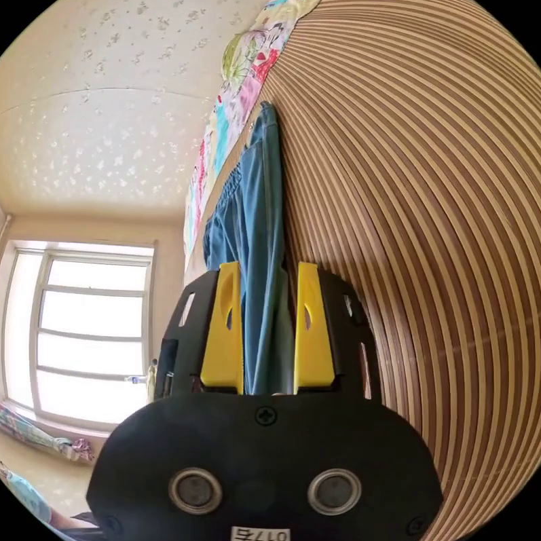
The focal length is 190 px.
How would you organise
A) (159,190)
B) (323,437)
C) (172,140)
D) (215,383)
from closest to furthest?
(323,437), (215,383), (172,140), (159,190)

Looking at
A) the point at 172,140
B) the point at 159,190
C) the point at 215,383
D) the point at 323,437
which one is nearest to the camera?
the point at 323,437

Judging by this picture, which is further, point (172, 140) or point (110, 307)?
point (110, 307)

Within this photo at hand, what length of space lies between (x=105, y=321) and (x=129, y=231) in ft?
3.248

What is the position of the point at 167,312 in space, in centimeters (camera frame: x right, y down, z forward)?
(-97.9, 40.0, 163.9)

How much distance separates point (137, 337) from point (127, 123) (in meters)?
1.861

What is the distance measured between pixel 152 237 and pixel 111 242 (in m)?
0.472

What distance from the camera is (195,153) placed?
1.242m

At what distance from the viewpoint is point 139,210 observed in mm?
1666

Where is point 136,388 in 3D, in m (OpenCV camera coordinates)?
(-1.276, 1.134, 1.356)

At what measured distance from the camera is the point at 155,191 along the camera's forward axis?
1510 millimetres

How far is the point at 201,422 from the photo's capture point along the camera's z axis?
0.041 meters

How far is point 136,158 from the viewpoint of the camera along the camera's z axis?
1140 mm

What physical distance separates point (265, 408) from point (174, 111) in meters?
1.507

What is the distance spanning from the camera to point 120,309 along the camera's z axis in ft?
5.248

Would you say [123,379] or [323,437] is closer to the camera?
[323,437]

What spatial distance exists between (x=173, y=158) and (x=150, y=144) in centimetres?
21.9

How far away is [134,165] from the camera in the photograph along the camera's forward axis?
119.4 centimetres

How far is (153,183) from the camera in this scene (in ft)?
4.657

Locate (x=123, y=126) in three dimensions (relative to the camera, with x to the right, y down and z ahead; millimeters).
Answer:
(-1026, -1006, 860)

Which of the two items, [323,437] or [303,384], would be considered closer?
[323,437]

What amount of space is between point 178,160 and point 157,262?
101.8cm

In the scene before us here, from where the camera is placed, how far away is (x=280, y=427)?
0.042 m
